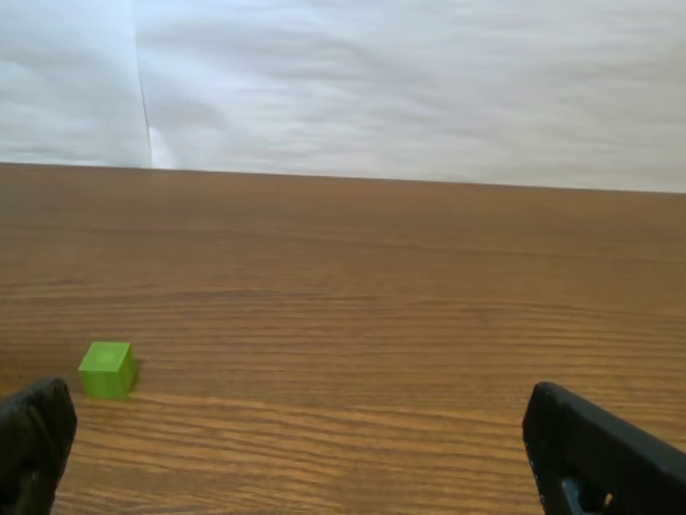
In the photo, the green cube is found to the left of the gripper.
To be level with the green cube, the gripper must still advance 154 millimeters.
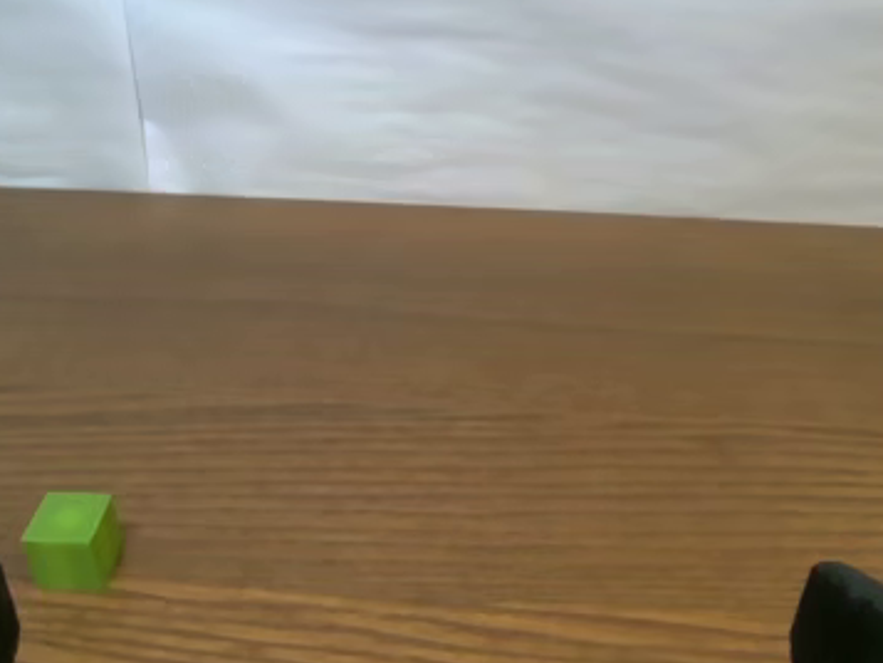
In the photo, the green cube is found to the left of the gripper.
To be level with the green cube, the gripper must still advance 154 millimeters.
